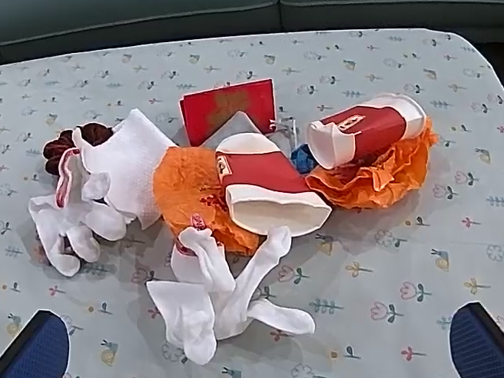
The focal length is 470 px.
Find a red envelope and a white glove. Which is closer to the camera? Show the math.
Red envelope: at (204, 111), depth ≈ 46.8 cm
White glove: at (67, 218), depth ≈ 38.4 cm
Comparison: 38.4 < 46.8
Closer: white glove
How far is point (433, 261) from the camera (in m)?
0.36
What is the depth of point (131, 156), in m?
0.45
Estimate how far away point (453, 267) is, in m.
0.35
